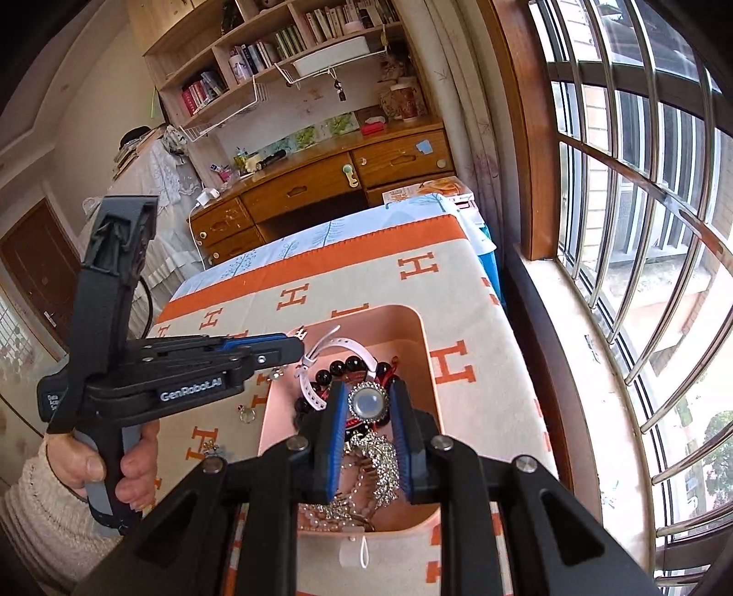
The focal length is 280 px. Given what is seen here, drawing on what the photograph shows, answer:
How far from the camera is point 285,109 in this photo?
3.738 ft

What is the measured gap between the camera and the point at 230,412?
266 millimetres

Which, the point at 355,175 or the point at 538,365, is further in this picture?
the point at 355,175

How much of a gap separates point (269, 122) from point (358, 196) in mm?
805

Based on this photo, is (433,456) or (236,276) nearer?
(433,456)

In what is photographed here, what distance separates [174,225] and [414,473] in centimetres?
151.1

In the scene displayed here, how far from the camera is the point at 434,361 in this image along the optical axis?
23.5 cm

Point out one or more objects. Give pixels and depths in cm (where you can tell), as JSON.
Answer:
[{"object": "white watch", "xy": [368, 403], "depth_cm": 12.5}, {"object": "pink box", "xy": [424, 348]}]

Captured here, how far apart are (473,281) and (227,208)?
1.11m

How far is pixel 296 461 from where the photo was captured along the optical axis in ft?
0.24

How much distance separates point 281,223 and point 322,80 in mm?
803

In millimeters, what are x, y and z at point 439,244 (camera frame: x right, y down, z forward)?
(94, -94, 353)

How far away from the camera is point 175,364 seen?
0.369ft

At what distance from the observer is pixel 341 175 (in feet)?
3.00

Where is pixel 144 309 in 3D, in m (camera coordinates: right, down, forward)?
(-1.384, -0.039, 1.337)

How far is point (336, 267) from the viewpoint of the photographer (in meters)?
0.39

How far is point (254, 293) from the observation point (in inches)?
16.81

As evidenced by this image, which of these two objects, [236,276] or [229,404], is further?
[236,276]
